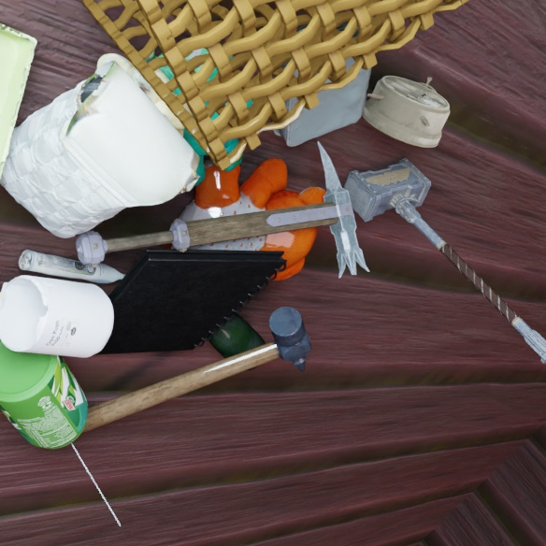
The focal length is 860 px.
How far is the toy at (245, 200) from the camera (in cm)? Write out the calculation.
Edge pixels: (196, 186), (316, 237)
Physical span ≈ 14.4 cm
Span in pixels = √((316 - 196)² + (237 - 186)²) = 130 px
Depth = focal length · physical span / span in pixels = 860 · 14.4 / 130 = 95.3 cm
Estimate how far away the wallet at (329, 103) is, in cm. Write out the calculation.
Edge pixels: (276, 132), (368, 83)
Physical span ≈ 10.5 cm
Span in pixels = √((368 - 276)² + (132 - 83)²) = 104 px
Depth = focal length · physical span / span in pixels = 860 · 10.5 / 104 = 86.8 cm
